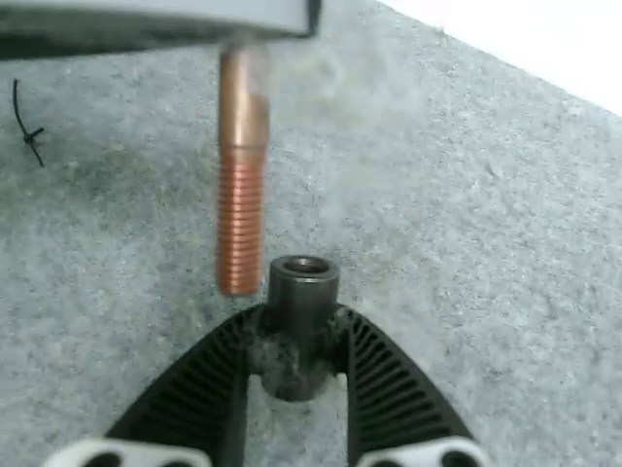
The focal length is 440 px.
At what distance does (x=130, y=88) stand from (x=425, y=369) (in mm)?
297

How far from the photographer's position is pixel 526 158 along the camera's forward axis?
34.9 centimetres

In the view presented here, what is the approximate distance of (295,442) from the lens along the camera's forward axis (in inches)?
7.62

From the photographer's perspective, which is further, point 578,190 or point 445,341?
point 578,190

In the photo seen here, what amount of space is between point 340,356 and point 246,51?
77 millimetres

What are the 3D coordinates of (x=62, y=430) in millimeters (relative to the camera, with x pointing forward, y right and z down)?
(186, -110, 83)

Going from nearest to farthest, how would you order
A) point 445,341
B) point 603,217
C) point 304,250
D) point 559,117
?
point 445,341 → point 304,250 → point 603,217 → point 559,117

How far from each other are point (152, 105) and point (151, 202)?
0.102 m

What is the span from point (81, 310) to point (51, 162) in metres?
0.115

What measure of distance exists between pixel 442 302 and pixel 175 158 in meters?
0.197

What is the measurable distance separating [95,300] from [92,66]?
22.2 centimetres

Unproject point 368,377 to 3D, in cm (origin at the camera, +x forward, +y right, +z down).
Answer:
(9.7, 1.0, 3.2)

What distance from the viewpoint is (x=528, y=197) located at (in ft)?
1.046

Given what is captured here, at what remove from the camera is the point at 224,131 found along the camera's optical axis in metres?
0.089

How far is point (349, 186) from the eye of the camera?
0.302 metres

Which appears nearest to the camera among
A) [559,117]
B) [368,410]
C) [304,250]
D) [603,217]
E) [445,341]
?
[368,410]

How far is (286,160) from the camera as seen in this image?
1.020ft

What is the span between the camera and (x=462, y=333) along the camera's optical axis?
0.784ft

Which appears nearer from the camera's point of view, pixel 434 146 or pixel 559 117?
pixel 434 146

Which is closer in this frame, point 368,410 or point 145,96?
point 368,410

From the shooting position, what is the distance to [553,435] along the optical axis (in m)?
0.210

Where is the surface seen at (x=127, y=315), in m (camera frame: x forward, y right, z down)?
(0.222, -0.098, 0.041)

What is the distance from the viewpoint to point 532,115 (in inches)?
15.41
